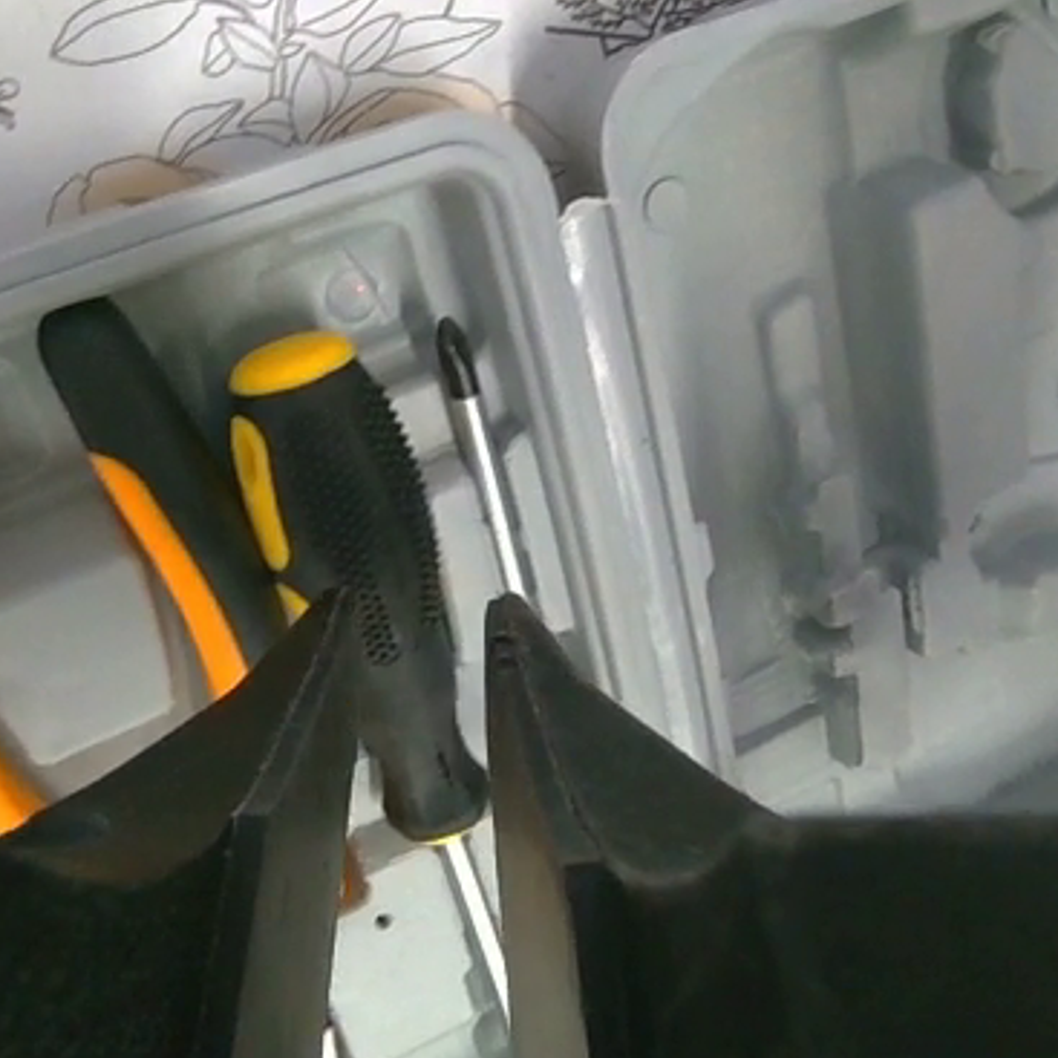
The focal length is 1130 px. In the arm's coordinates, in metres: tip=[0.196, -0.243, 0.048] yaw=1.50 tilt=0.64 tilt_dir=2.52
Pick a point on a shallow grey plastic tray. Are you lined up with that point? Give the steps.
Shallow grey plastic tray: pixel (872, 402)
Spot straight below the gripper: (385, 576)
Error right in the picture ≈ 0.106 m
Error up in the picture ≈ 0.008 m
Picture right, in the arm's axes = (cos(yaw), sin(yaw)) = (cos(1.50), sin(1.50)) = (0.071, 0.997)
Picture up, in the arm's axes = (-sin(yaw), cos(yaw)) = (-0.997, 0.071)
Move = error right × picture right + error up × picture up = 0.106 × (0.071, 0.997) + 0.008 × (-0.997, 0.071) = (0.000, 0.106) m
Goal = tip + move = (0.196, -0.243) + (0.000, 0.106) = (0.196, -0.137) m
Length of the move = √(0.000² + 0.106²) = 0.106 m
Lined up (within 0.02 m)? 0.106 ≥ 0.02, so no
